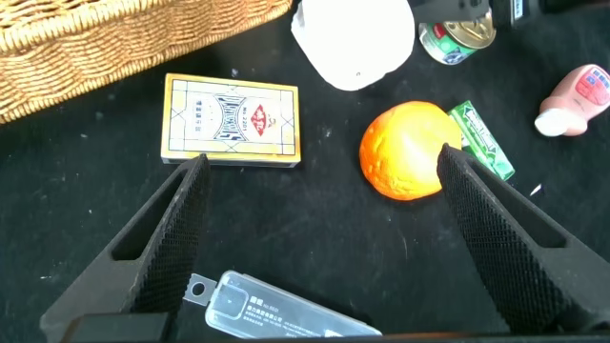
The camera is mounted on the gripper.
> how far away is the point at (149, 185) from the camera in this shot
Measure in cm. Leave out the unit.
21.1
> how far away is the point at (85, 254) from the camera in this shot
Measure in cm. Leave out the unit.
19.1
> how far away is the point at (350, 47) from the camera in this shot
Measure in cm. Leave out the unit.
24.1
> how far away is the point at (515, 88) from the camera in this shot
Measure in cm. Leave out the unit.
33.3
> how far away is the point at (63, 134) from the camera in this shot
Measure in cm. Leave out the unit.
20.4
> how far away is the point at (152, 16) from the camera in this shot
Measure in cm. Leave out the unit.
18.6
